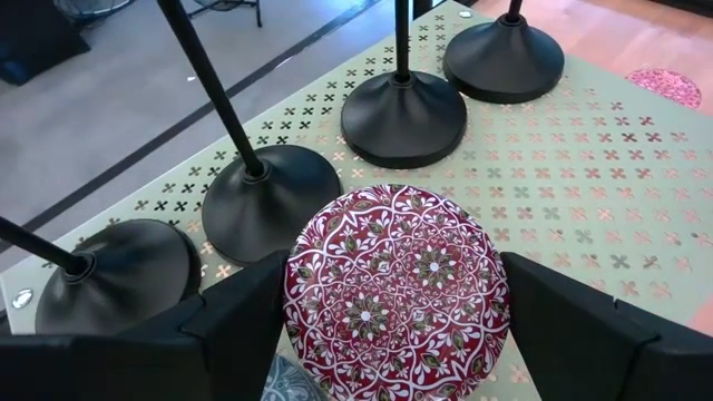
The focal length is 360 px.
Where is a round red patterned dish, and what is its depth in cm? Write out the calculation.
Location: (396, 294)
Edges: (284, 292), (508, 292)
Apparent span = 508 - 284 = 224 px
Actual span ≈ 5.8 cm
Distance = focal length * actual span / apparent span = 360 * 5.8 / 224 = 9.3 cm
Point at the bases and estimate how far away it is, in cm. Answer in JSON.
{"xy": [403, 111], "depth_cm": 18.0}
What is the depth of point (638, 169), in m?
0.170
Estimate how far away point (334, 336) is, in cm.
8.9
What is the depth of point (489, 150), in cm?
18.6
